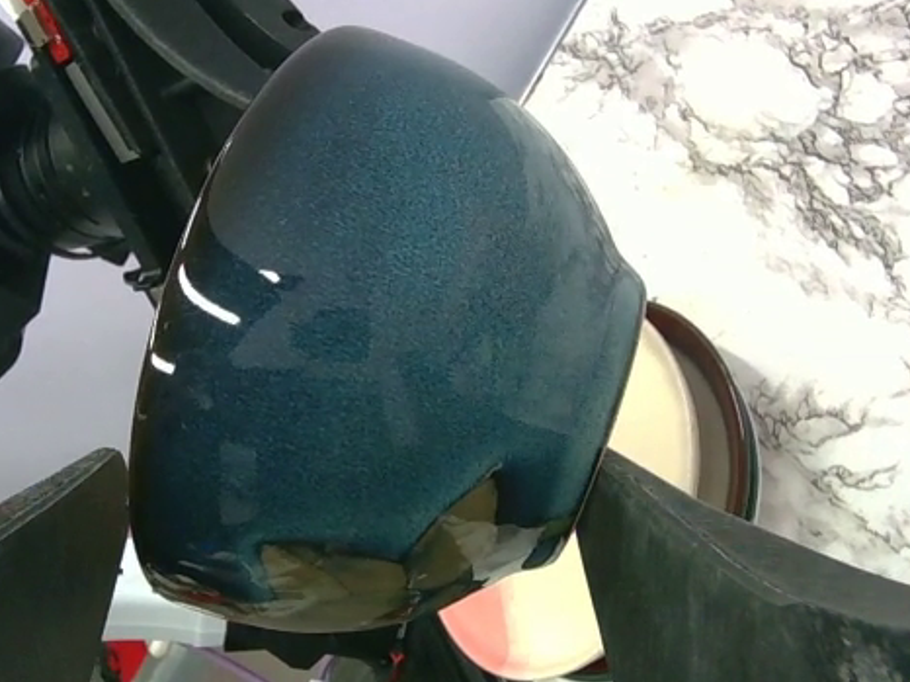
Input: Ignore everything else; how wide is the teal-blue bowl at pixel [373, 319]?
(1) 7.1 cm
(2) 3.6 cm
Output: 1
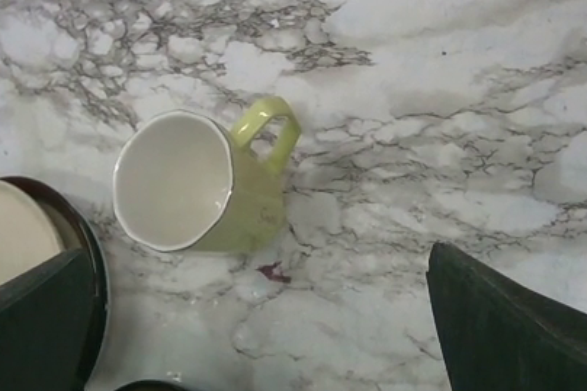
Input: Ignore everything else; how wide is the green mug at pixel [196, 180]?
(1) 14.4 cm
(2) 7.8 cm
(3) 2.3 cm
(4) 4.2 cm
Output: 2
